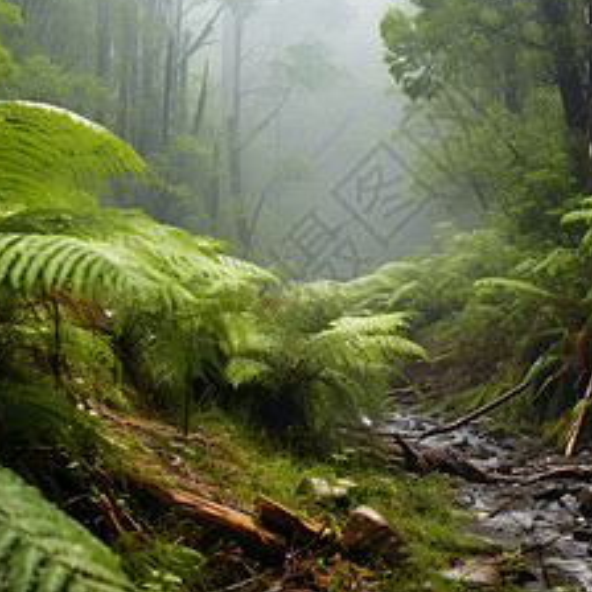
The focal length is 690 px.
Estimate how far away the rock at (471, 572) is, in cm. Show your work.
Edges: (441, 572), (501, 577)
Physical size ~ 21.2 cm
Size in the image = sqrt((501 - 441)**2 + (577 - 572)**2) = 60 px
Depth = focal length * physical size / size in the image = 690 * 21.2 / 60 = 243.8 cm
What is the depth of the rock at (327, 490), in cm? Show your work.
Edges: (299, 485), (355, 489)
Physical size ~ 24.8 cm
Size in the image = sqrt((355 - 299)**2 + (489 - 485)**2) = 56 px
Depth = focal length * physical size / size in the image = 690 * 24.8 / 56 = 305.6 cm
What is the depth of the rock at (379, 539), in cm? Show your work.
Edges: (341, 540), (405, 540)
Physical size ~ 22.2 cm
Size in the image = 405 - 341 = 64 px
Depth = focal length * physical size / size in the image = 690 * 22.2 / 64 = 239.3 cm
